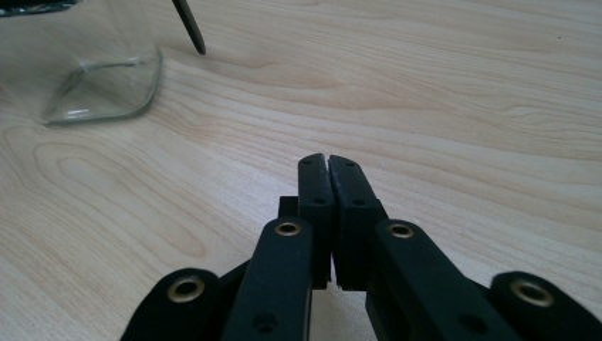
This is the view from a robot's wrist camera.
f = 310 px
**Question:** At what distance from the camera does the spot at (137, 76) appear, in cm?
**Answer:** 21.6 centimetres

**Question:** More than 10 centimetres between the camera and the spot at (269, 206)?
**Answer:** Yes

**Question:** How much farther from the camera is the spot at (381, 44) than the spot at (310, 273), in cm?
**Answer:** 16.9 centimetres

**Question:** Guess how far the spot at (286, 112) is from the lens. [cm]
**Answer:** 18.6 centimetres

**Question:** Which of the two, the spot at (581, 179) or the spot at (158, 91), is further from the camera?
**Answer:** The spot at (158, 91)

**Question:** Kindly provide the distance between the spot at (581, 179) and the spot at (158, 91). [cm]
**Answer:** 24.5 centimetres

